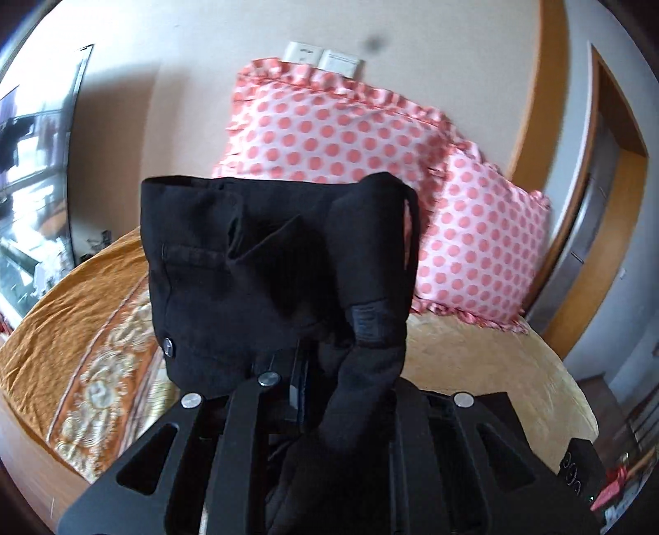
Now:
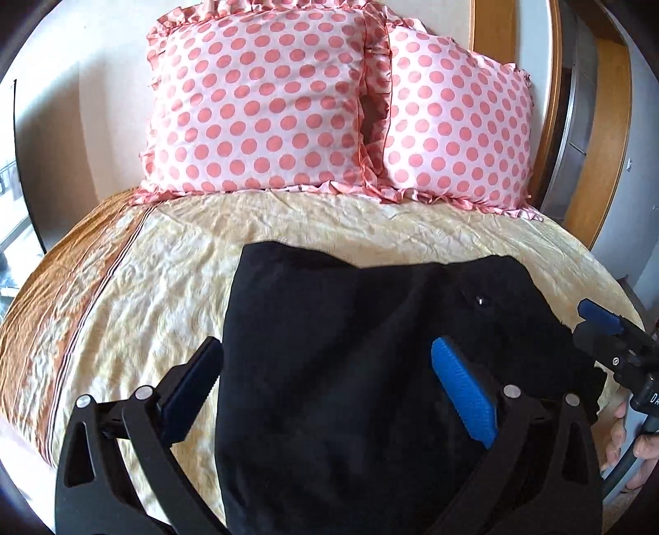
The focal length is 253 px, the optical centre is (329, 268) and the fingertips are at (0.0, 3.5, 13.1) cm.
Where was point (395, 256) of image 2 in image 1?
[415, 363]
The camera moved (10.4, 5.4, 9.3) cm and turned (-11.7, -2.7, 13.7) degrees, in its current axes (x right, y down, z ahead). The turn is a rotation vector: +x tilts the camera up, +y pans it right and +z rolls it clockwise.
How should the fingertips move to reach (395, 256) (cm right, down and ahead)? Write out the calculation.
Match in image 1: (415, 363)
Lens distortion: too large to triangulate
Estimated depth ≈ 30.3 cm
Right of the camera ≈ 8.1 cm
Down from the camera ≈ -1.6 cm
Offset = (right, down, depth) - fingertips = (8.1, -1.6, 30.3) - (0.0, 3.5, 13.1) = (8.1, -5.1, 17.2) cm
Would closing now pinch that exact spot? no
